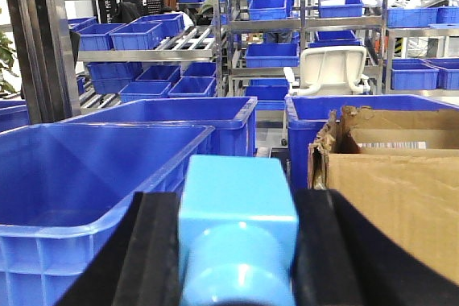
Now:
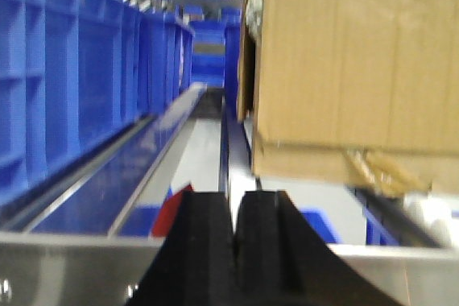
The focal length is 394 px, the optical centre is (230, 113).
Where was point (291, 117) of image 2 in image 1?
hidden
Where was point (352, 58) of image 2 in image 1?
[417, 248]
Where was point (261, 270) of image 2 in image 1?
on the gripper
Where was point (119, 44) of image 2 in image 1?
hidden
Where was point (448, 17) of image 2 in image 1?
out of view
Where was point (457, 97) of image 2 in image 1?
out of view
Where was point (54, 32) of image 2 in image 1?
hidden
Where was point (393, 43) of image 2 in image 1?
[457, 237]
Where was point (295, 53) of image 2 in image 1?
hidden
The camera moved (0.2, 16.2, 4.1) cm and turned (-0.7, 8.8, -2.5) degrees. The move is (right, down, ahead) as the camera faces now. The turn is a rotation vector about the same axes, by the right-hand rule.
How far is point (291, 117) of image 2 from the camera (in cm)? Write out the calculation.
In image 1: hidden, so can't triangulate
Depth ≈ 33.2 cm
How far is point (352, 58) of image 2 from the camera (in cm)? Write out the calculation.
In image 1: (417, 248)
Lens distortion: small
Without the rotation = (417, 248) rotated by (0.7, -8.8, 2.5) degrees = (341, 241)
Disparity in y = 241 - 58 = 183 px
Pixels from centre = 241 - 113 = 128 px
Depth = (focal length * move down - pixels from centre * move ahead) / disparity = (394 * 16.2 - 128 * 4.1) / 183 = (6382.8 - 524.8) / 183 = 5858 / 183 = 32.0 cm
